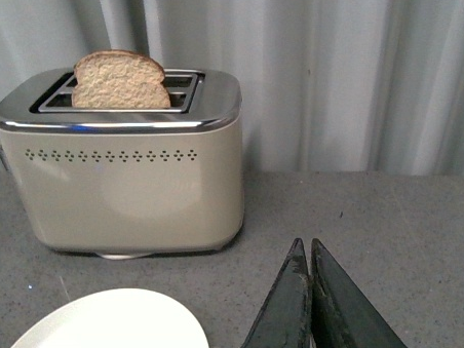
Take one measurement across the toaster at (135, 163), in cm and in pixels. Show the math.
Physical size ≈ 24.2 cm
Opposite edges: (7, 163), (241, 163)
Apparent size = 241 - 7 = 234 px
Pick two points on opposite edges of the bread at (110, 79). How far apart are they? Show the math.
Physical size ≈ 8.9 cm
Opposite edges: (77, 79), (162, 79)
Apparent size = 162 - 77 = 85 px
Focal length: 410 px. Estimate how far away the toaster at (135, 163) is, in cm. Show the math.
Distance from the camera = focal length * physical size / apparent size = 410 * 24.2 / 234 = 42.4 cm
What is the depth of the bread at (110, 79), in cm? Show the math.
Distance from the camera = focal length * physical size / apparent size = 410 * 8.9 / 85 = 42.9 cm
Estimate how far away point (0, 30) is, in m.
0.545
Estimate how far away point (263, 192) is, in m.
0.606
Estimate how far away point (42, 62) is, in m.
0.550
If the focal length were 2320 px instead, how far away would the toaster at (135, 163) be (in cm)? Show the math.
Distance from the camera = focal length * physical size / apparent size = 2320 * 24.2 / 234 = 239.9 cm
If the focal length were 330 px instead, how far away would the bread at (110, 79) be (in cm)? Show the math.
Distance from the camera = focal length * physical size / apparent size = 330 * 8.9 / 85 = 34.6 cm
